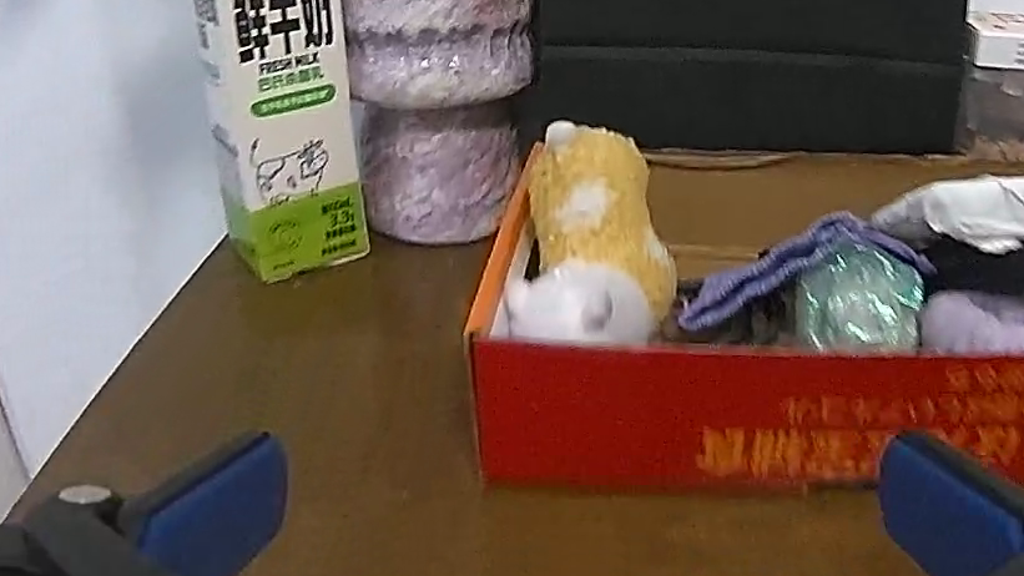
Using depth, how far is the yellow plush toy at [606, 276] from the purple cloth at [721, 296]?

approx 5.6 centimetres

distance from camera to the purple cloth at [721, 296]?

The purple cloth at [721, 296] sits about 41.0 centimetres away.

